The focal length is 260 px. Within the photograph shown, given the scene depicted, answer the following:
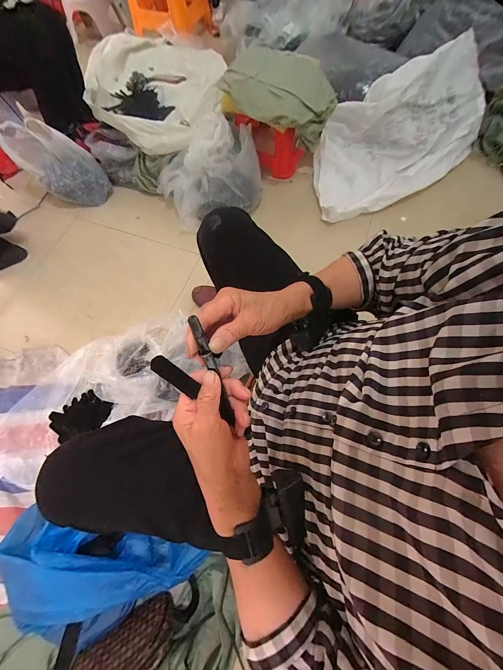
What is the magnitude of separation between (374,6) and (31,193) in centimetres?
186.5

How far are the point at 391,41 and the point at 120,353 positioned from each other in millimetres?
1968

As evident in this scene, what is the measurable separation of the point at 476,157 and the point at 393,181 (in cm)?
43.7

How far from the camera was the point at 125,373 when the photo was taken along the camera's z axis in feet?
2.873

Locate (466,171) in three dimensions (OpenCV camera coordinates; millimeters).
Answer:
(952, -725, 1139)

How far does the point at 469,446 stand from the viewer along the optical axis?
0.154m

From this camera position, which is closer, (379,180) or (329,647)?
(329,647)

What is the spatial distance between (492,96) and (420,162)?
444 millimetres

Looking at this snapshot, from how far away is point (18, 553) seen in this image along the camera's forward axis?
59.6cm

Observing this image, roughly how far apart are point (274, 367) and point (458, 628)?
0.986ft

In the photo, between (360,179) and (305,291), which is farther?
(360,179)

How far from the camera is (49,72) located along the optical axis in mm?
1087

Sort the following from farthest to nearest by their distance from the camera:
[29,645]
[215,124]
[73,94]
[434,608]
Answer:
[73,94], [215,124], [29,645], [434,608]

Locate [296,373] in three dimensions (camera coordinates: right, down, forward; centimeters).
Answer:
(6.4, 5.4, 36.3)

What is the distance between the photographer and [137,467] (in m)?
0.426

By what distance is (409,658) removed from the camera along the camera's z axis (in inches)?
5.76

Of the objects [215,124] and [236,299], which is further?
[215,124]

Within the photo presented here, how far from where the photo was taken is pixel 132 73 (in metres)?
1.221

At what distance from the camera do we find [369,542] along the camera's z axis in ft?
0.622

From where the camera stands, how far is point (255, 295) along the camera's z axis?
0.295 m

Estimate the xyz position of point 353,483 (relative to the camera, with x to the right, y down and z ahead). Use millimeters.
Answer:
(83, 122, 211)

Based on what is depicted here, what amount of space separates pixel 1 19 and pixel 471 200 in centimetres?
201.6

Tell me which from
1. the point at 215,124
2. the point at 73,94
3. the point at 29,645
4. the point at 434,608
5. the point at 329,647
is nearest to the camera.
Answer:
the point at 434,608
